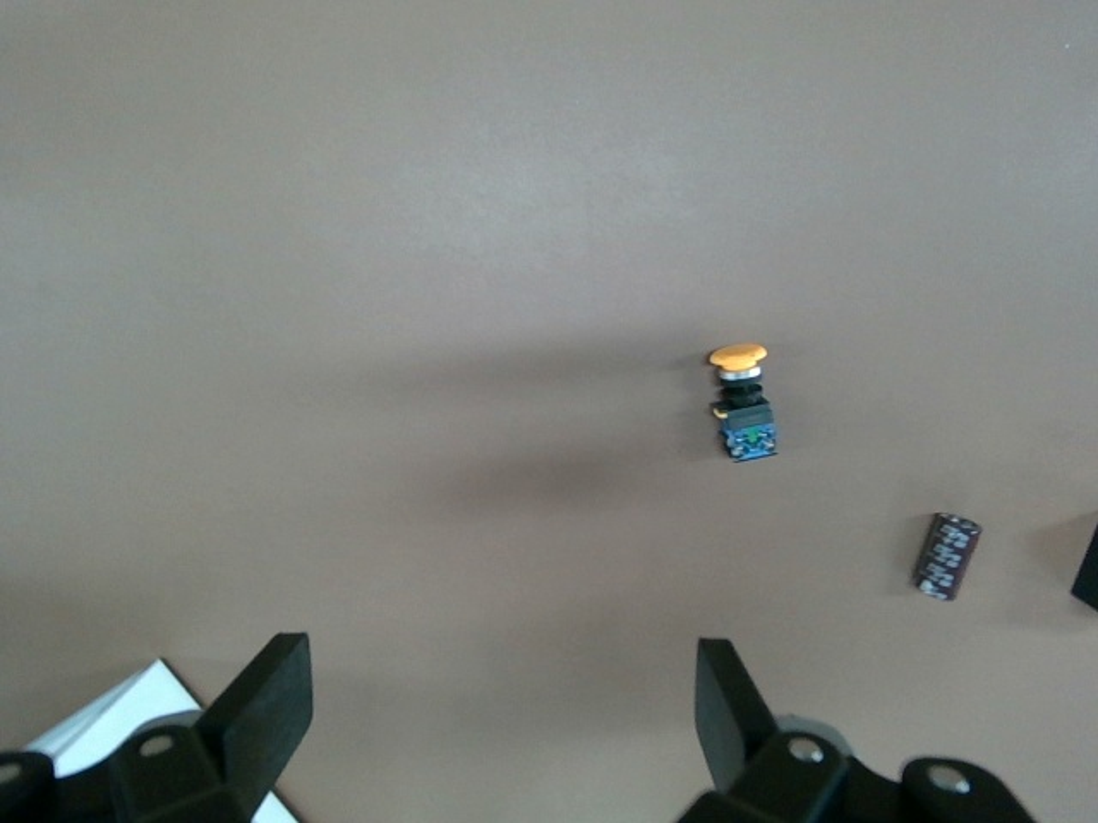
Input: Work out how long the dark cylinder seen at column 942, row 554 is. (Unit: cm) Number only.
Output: 6.6
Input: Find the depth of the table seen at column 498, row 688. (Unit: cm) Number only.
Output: 54.7
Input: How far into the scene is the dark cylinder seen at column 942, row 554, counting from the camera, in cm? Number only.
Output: 50.1
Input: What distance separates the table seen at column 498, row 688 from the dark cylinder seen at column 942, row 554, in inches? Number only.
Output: 14.4
